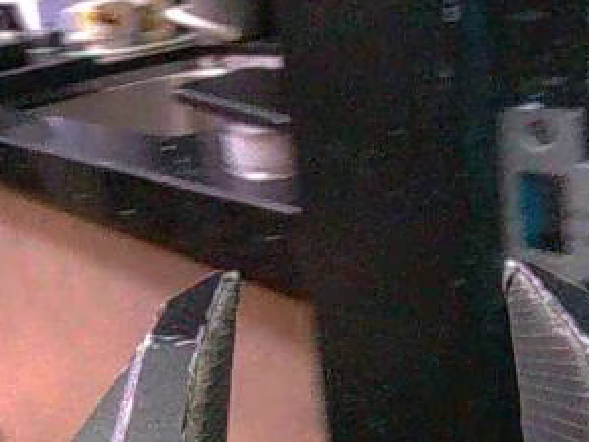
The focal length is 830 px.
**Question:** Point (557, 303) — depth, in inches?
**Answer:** 3.8 inches, roughly.

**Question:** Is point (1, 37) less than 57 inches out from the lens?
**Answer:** Yes

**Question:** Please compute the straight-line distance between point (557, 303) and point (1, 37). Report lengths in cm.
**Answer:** Just about 113.4 centimeters.

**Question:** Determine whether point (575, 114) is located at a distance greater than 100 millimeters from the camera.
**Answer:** Yes

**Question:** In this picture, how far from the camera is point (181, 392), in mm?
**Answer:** That's 81 millimeters.

